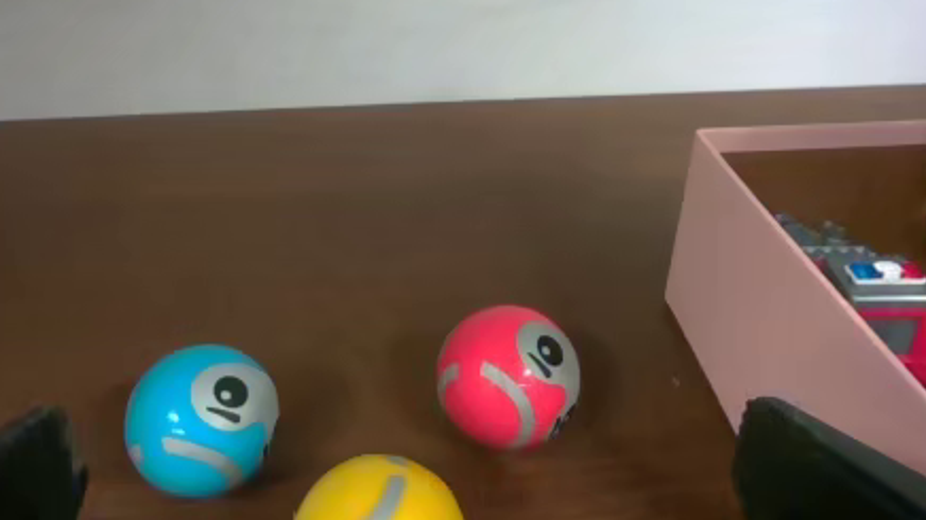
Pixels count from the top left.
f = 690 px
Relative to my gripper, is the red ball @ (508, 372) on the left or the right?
right
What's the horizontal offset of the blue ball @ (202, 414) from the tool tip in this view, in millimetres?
left 77 mm
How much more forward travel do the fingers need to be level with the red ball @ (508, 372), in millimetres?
about 140 mm
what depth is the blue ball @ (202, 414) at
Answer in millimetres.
about 251 mm
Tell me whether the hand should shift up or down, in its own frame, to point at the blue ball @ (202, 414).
down
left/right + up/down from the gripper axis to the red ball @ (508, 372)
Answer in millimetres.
right 37 mm, down 108 mm
